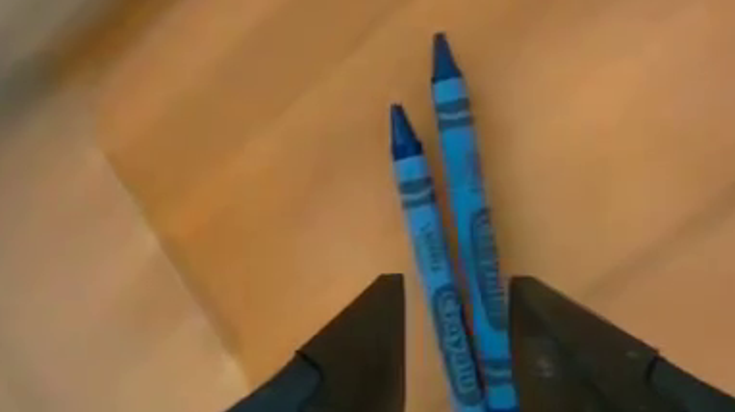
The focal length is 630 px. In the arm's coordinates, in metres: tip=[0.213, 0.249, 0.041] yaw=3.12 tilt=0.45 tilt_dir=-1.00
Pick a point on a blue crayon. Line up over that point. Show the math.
Blue crayon: pixel (416, 185)
Going straight down, the gripper lands at: (487, 279)
Gap right in the picture ≈ -0.016 m
Gap up in the picture ≈ 0.022 m
Picture right, in the arm's axes = (cos(yaw), sin(yaw)) = (cos(3.12), sin(3.12)) = (-1.000, 0.022)
Picture up, in the arm's axes = (-sin(yaw), cos(yaw)) = (-0.022, -1.000)
Move = gap right × picture right + gap up × picture up = -0.016 × (-1.000, 0.022) + 0.022 × (-0.022, -1.000) = (0.016, -0.022) m
New position = tip + move = (0.213, 0.249) + (0.016, -0.022) = (0.229, 0.227) m
Length of the move = √(0.016² + (-0.022)²) = 0.027 m
Already lined up (within 0.02 m)? 0.027 ≥ 0.02, so no
